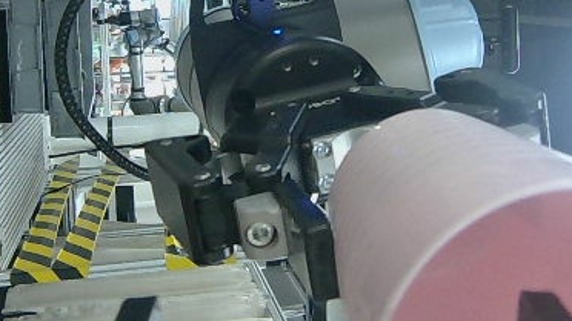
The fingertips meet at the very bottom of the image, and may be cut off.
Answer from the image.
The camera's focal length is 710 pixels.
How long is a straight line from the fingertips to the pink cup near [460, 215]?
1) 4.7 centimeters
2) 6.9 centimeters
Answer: 1) 4.7 centimeters
